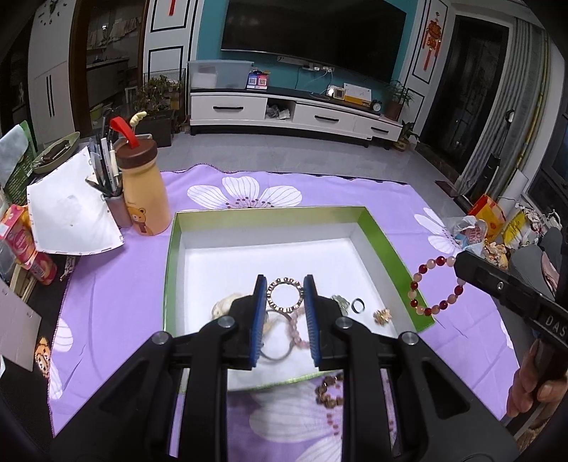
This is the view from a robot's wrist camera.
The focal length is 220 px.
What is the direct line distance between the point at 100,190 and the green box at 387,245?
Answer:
Best guess: 42.1cm.
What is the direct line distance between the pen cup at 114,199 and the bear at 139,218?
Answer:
Best guess: 5.5cm.
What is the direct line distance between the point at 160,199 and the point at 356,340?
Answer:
Best guess: 31.1cm.
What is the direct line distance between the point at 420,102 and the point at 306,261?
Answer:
Best guess: 277.2cm.
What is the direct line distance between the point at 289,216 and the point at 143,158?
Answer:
Best guess: 21.2cm.
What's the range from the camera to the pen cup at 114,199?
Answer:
I'd say 25.5cm.
